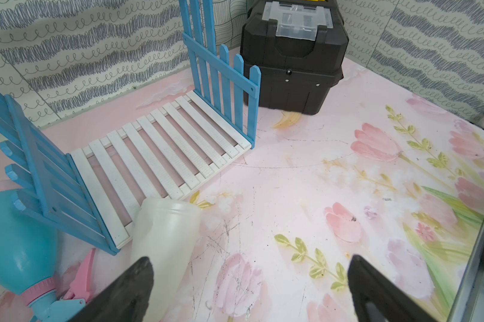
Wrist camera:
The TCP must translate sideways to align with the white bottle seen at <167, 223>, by 10.2 centimeters to the left.
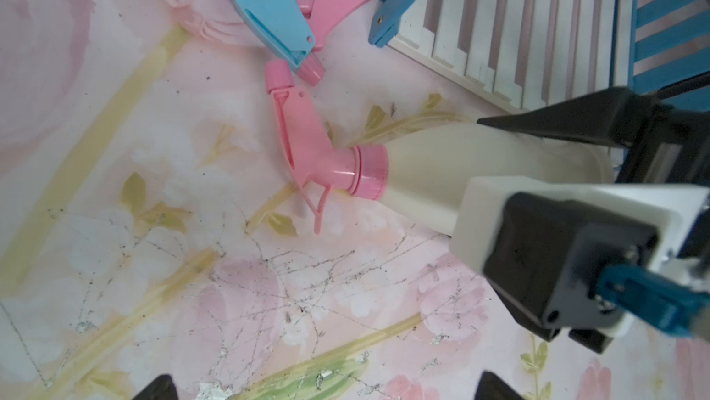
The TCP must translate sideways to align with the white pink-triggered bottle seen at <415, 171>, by 5.0 centimeters to the right.
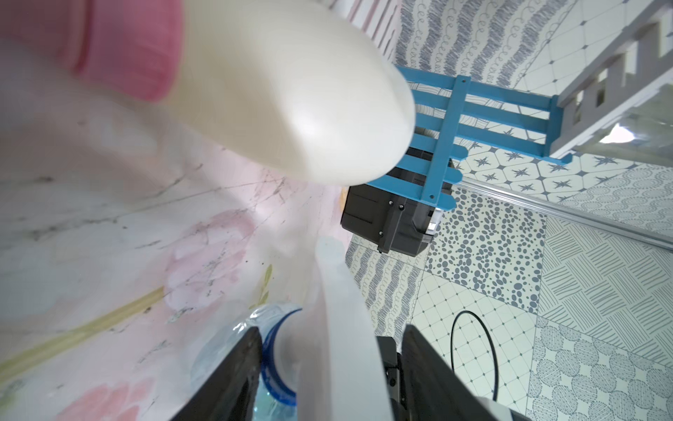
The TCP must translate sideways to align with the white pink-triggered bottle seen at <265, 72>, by 2.0 centimeters to the left.
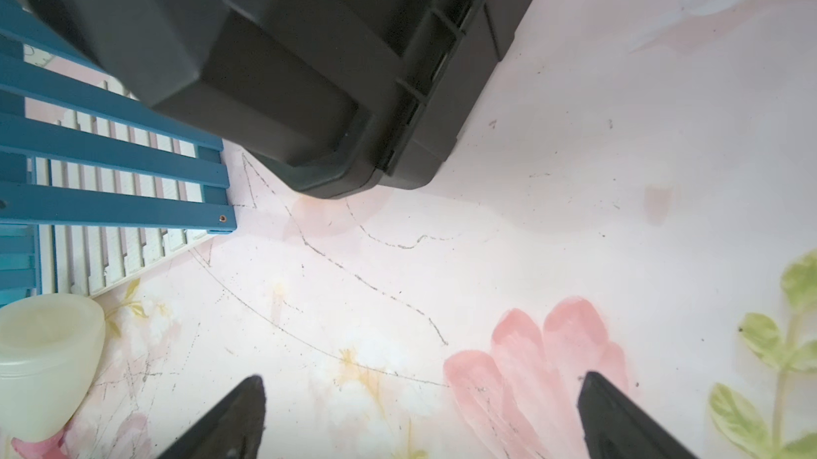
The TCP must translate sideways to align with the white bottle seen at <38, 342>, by 33.3 centimeters to the left.
